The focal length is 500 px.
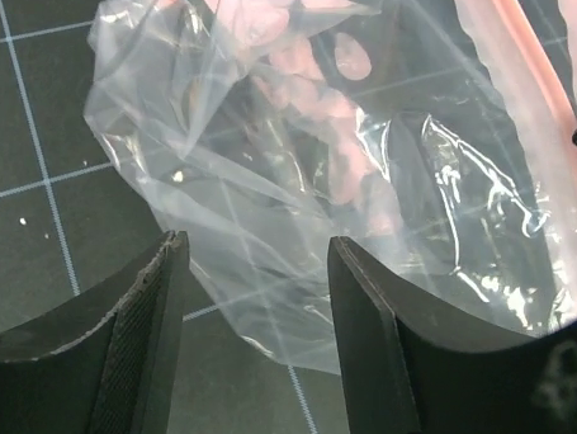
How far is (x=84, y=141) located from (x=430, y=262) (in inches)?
9.52

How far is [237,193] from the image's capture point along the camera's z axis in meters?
0.32

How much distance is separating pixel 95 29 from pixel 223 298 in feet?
0.67

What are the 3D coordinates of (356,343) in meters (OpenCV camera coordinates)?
(0.014, 0.027, 0.108)

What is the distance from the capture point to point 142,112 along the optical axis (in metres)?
0.32

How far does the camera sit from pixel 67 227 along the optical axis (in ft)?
0.97

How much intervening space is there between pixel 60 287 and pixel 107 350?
0.781ft

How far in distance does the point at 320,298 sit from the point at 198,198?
99mm

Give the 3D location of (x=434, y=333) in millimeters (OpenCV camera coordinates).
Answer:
(22, 17, 77)

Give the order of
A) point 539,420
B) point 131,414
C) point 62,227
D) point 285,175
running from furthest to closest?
point 285,175 > point 62,227 > point 131,414 > point 539,420

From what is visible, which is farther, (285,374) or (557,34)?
(557,34)

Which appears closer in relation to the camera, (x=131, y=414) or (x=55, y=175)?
(x=131, y=414)

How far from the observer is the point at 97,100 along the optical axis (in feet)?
1.05

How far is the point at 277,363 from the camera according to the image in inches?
11.90

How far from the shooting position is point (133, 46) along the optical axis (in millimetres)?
336

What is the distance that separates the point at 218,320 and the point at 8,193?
15.0 centimetres

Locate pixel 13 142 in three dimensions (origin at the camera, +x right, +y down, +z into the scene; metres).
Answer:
(-0.173, -0.047, 0.303)

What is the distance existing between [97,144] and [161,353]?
238 mm

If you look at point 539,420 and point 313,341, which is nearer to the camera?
point 539,420

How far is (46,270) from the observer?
0.29m

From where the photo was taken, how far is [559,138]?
0.13 meters

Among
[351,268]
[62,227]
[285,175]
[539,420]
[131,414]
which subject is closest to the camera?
[539,420]

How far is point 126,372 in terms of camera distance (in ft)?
0.28
